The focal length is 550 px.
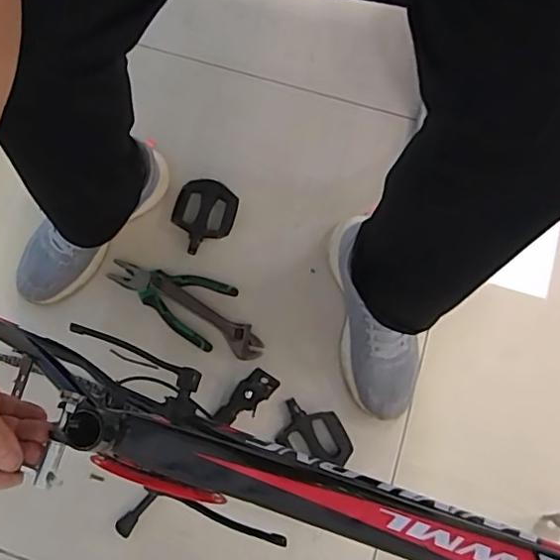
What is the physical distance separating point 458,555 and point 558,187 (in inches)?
10.43

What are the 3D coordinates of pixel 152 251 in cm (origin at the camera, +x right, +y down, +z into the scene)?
(-19.8, -4.4, 81.4)

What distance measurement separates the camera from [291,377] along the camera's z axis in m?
0.813

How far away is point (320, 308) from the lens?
85.2 centimetres

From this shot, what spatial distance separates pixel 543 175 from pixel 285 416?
478 millimetres

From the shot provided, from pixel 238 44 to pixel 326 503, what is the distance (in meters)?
0.765

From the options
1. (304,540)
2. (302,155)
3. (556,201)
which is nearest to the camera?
(556,201)

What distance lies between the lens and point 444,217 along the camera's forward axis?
19.81 inches

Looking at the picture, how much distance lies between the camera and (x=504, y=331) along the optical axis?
883 millimetres

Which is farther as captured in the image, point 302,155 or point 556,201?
point 302,155

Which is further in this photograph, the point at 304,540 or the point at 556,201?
the point at 304,540

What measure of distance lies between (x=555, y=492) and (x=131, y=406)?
1.687 ft

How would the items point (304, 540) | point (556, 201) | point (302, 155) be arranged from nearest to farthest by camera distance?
point (556, 201)
point (304, 540)
point (302, 155)

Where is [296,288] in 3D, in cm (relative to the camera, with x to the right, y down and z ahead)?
(1.6, 1.4, 84.9)

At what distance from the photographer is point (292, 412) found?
0.799m

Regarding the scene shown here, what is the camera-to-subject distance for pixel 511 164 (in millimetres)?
453

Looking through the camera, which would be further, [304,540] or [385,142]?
[385,142]

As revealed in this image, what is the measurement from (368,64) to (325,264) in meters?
0.341

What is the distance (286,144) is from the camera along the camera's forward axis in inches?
34.80

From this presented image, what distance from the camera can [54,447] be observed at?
14.35 inches

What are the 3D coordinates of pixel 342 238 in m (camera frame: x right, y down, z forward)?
(0.082, -0.061, 0.857)

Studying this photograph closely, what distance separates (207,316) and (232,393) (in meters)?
0.117

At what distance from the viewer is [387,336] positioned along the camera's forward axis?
2.558 feet
